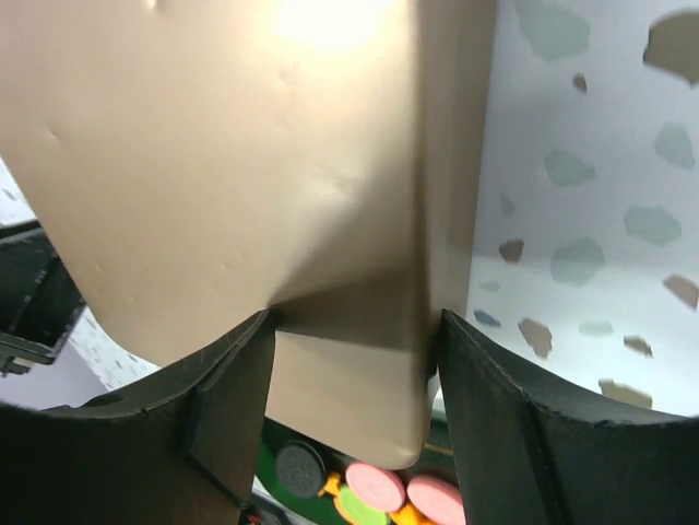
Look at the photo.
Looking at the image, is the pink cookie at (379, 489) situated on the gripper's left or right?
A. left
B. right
B

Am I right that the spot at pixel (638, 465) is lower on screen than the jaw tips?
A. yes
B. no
A

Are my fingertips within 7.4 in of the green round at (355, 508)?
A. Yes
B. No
B

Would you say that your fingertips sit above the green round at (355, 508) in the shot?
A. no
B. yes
B

